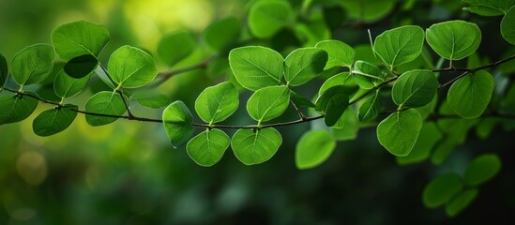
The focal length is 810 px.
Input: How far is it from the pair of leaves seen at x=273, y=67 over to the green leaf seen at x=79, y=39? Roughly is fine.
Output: ~0.10 m
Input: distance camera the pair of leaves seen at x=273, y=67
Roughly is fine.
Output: Looks like 0.43 m.
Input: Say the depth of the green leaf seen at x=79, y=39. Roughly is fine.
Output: It's 0.43 m away.
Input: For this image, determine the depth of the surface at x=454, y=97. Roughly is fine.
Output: Close to 0.44 m.
